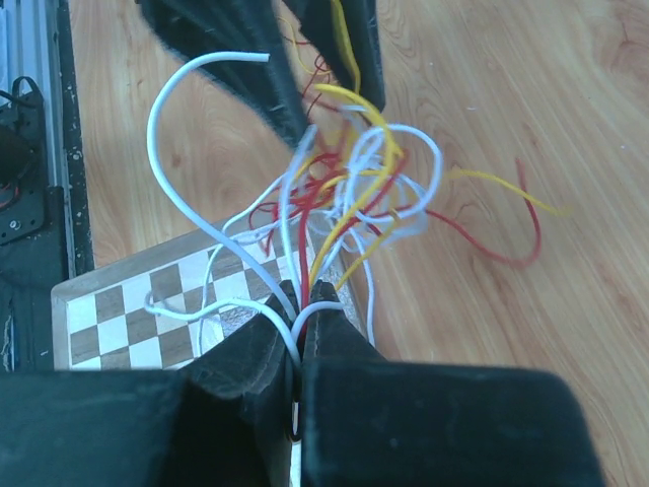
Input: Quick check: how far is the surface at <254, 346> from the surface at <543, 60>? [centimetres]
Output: 42 cm
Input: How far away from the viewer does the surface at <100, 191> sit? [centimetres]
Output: 48 cm
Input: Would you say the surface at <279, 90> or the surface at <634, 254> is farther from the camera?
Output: The surface at <634, 254>
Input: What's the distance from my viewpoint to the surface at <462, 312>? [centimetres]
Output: 35 cm
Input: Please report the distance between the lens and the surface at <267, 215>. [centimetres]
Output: 40 cm
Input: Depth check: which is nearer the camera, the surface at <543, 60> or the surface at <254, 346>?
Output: The surface at <254, 346>
